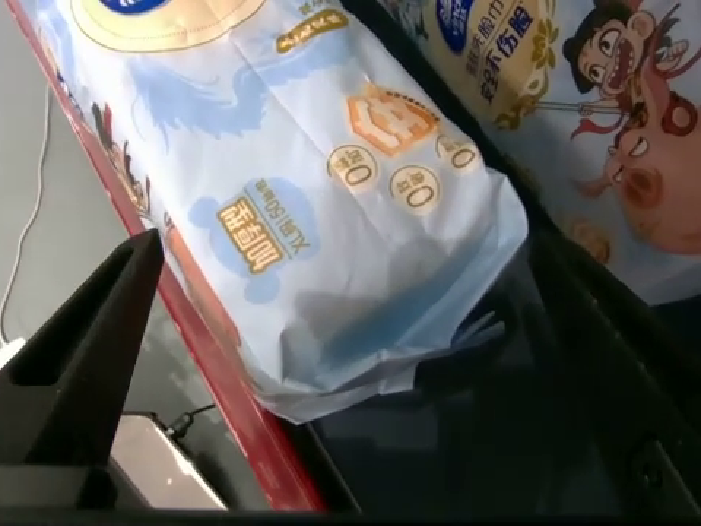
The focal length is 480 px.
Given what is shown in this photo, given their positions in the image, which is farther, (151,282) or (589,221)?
(589,221)

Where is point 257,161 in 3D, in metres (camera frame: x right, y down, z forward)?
(-0.020, -0.022, 0.101)

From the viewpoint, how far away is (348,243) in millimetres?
94

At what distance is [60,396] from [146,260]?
4.3 cm

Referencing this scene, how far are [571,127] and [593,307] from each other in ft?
0.33

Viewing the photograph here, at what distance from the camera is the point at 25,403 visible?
6.8cm

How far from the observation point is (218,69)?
110mm

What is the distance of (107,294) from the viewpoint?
0.10 metres

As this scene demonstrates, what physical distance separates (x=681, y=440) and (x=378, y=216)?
0.198 ft

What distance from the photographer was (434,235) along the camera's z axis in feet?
0.32

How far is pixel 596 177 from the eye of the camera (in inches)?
6.89

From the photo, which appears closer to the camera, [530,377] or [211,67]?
[211,67]

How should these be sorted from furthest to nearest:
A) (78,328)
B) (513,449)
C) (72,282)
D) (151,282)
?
1. (72,282)
2. (513,449)
3. (151,282)
4. (78,328)

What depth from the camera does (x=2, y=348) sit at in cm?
102.2

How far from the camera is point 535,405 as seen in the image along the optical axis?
19.3 centimetres

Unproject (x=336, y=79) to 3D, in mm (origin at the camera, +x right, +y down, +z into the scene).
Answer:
(-4, -43, 111)

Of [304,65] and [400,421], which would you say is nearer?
[304,65]

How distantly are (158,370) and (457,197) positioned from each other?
1045 millimetres

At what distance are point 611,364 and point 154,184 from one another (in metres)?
0.10

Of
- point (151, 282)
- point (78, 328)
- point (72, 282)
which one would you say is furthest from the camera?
point (72, 282)

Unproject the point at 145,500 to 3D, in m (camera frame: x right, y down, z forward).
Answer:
(-0.354, 0.410, 0.788)

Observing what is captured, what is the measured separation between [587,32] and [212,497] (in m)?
0.86

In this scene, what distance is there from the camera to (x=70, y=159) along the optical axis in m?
1.14
